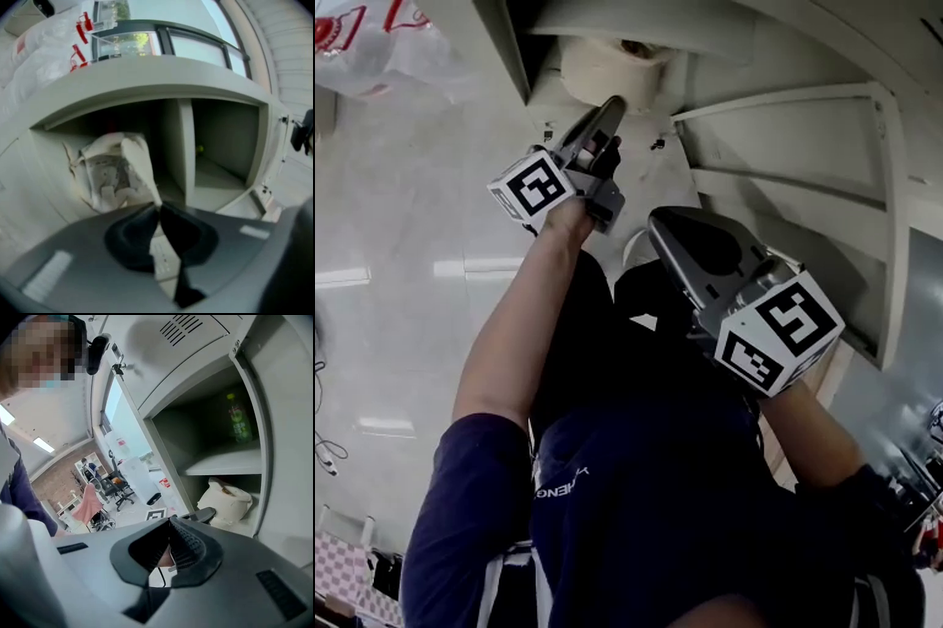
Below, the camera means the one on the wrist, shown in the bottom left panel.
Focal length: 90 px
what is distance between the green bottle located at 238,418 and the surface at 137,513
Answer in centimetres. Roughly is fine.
171 cm
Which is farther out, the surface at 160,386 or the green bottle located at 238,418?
the green bottle located at 238,418
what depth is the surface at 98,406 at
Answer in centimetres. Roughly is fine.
208 cm
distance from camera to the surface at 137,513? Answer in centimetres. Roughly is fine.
152 cm
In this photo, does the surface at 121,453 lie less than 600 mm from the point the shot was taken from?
no
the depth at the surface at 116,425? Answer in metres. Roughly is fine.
2.18 m
